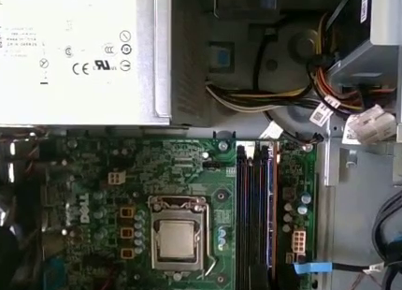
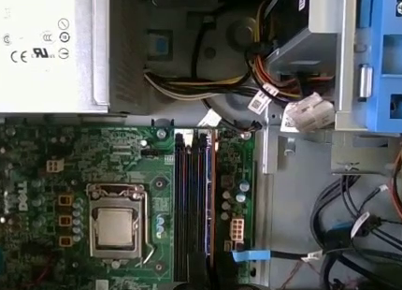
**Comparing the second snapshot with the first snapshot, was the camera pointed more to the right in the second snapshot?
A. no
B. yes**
B

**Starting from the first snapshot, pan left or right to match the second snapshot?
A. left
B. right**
B

